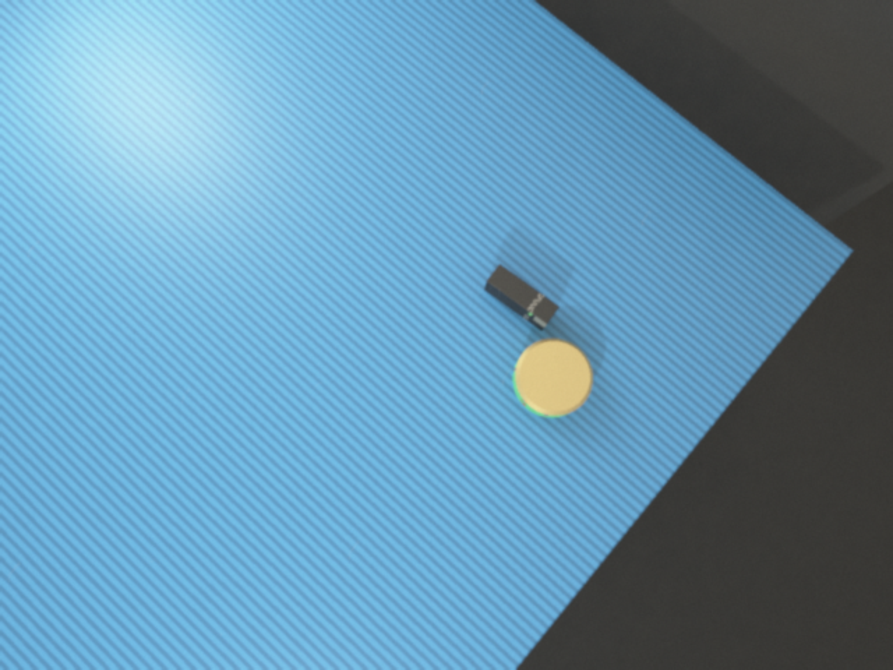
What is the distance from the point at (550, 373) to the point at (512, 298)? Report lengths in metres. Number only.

0.092

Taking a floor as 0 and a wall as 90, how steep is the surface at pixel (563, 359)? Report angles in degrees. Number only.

0

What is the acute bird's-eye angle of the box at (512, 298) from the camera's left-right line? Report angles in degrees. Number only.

37

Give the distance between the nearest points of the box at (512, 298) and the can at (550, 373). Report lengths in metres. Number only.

0.014

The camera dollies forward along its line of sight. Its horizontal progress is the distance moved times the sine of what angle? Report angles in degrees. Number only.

12

